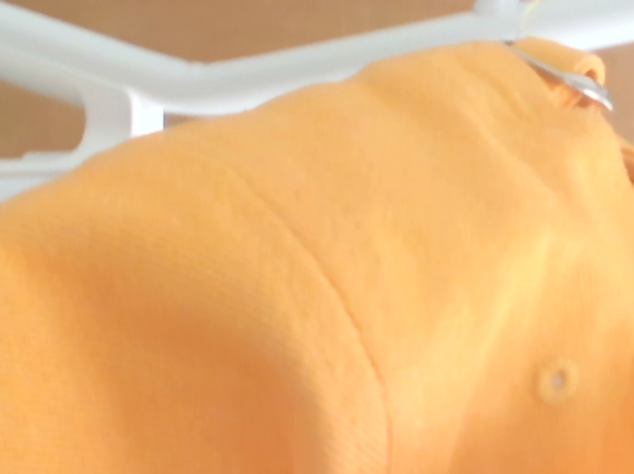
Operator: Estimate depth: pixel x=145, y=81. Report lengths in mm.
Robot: 387 millimetres
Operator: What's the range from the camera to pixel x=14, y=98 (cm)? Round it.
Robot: 203 centimetres
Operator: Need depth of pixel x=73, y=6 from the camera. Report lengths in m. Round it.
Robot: 1.89 metres
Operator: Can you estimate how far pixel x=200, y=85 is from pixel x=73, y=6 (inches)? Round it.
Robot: 62 inches
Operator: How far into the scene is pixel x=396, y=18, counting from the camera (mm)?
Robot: 1743 millimetres
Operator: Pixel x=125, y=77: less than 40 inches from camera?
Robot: Yes
